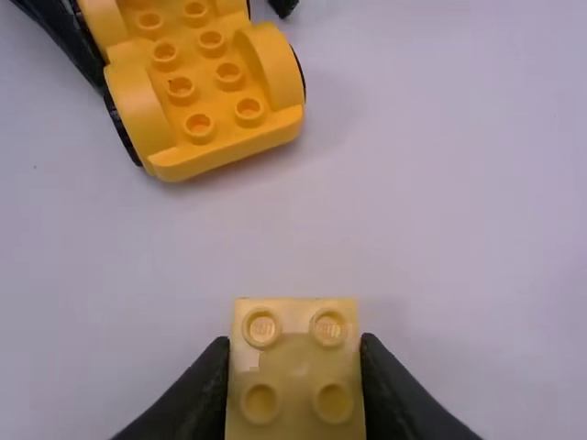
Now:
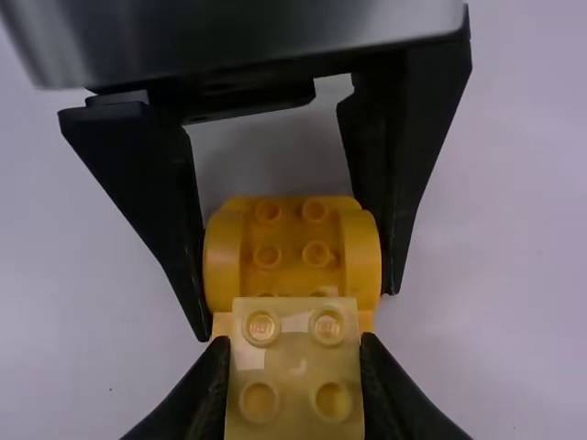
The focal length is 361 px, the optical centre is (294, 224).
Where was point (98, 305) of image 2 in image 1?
[2, 120]
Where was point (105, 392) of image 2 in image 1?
[36, 181]
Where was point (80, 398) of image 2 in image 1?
[10, 193]
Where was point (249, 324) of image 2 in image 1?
moved
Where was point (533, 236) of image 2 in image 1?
out of view
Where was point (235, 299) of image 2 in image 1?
moved
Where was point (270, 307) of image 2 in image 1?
moved
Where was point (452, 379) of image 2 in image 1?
[351, 88]
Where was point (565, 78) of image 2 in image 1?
out of view
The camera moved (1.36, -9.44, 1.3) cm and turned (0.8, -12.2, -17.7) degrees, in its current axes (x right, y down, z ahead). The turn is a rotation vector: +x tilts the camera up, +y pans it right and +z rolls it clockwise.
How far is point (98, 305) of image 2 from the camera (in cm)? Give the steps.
In image 1: (2, 120)
Lens distortion: small
With the camera's turn undone = (2, 120) rotated by (-0.8, 12.2, 17.7) degrees = (149, 75)
Shift in y = 75 - 305 = -230 px
Pixels from centre = 75 - 224 = -149 px
Depth = (focal length * move down - pixels from centre * move ahead) / shift = (361 * (-9.44) - (-149) * 1.3) / (-230) = (-3407.84 - (-193.7)) / (-230) = -3214.14 / (-230) = 14.0 cm
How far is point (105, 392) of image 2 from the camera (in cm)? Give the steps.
In image 1: (36, 181)
Lens distortion: small
With the camera's turn undone = (36, 181) rotated by (-0.8, 12.2, 17.7) degrees = (158, 134)
Shift in y = 134 - 392 = -258 px
Pixels from centre = 134 - 224 = -90 px
Depth = (focal length * move down - pixels from centre * move ahead) / shift = (361 * (-9.44) - (-90) * 1.3) / (-258) = (-3407.84 - (-117)) / (-258) = -3290.84 / (-258) = 12.8 cm
